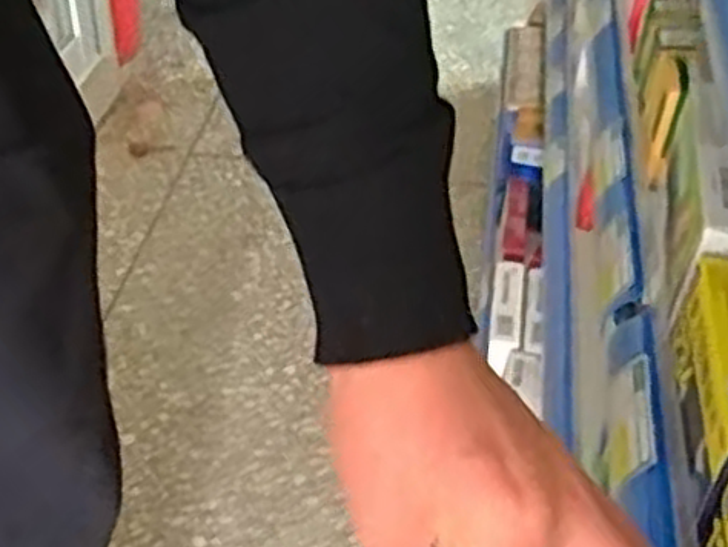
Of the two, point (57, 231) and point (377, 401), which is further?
point (57, 231)

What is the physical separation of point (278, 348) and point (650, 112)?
0.689 metres

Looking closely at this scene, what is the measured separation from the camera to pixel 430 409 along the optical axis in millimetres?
328

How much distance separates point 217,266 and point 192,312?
0.304 ft

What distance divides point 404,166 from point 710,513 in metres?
0.189

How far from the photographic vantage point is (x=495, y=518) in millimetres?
319

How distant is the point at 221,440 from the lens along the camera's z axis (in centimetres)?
117.1

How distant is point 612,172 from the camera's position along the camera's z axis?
0.662 meters

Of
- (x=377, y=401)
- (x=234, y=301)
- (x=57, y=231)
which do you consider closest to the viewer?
(x=377, y=401)

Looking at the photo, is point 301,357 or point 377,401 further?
point 301,357

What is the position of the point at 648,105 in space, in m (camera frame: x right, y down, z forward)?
(0.180, -0.106, 0.646)

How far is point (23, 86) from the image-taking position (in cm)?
52.6

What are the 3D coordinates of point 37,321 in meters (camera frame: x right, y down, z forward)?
(-0.179, 0.027, 0.549)

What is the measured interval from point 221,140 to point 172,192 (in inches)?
4.37

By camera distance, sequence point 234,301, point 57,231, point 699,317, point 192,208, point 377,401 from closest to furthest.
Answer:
point 377,401
point 699,317
point 57,231
point 234,301
point 192,208

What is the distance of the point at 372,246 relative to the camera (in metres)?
0.357

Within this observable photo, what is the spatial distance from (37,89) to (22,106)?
31 mm

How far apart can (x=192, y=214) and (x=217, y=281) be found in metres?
0.170

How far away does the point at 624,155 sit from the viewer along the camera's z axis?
0.658m

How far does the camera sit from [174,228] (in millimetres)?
1497

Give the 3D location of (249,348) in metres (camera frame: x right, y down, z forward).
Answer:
(-0.142, 0.092, 1.245)

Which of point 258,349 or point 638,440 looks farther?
point 258,349

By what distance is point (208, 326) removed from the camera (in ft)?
4.264
